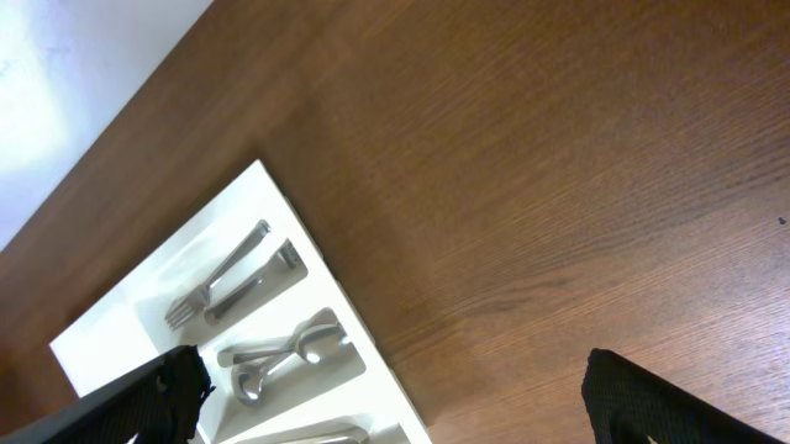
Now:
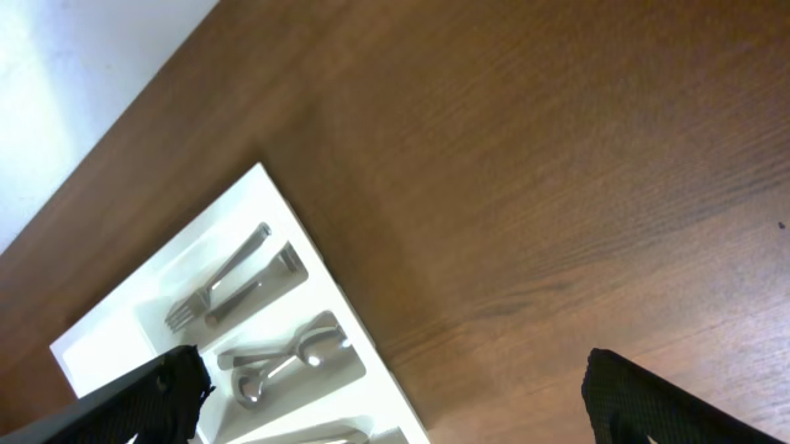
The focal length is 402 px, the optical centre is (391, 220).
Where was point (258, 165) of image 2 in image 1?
[257, 162]
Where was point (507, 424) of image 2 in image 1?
[507, 421]
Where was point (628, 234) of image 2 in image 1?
[628, 231]
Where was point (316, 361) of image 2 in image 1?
[316, 359]
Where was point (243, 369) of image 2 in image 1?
[243, 366]
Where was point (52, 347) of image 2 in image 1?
[52, 345]
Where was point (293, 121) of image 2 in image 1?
[291, 118]
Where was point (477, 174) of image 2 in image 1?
[476, 170]
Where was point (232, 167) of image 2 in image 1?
[231, 164]
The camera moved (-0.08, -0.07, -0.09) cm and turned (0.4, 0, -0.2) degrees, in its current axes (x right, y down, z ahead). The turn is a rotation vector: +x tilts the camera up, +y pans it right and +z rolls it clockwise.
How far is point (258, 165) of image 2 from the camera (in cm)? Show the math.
Same point in image 1: (257, 162)
Lens distortion: small
With the camera's turn undone = (257, 162) rotated by (-0.4, 0, 0.2) degrees = (257, 164)
Disparity in x = 257 - 258 = -1 px, too small to triangulate
Depth ≈ 36.7 cm
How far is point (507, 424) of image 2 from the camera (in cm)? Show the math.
Same point in image 1: (507, 421)
Lens distortion: small
With the camera's turn undone = (507, 421) rotated by (-0.4, 0, 0.2) degrees = (507, 425)
Disparity in y = 425 - 424 = 1 px, too small to triangulate
Depth ≈ 37.1 cm
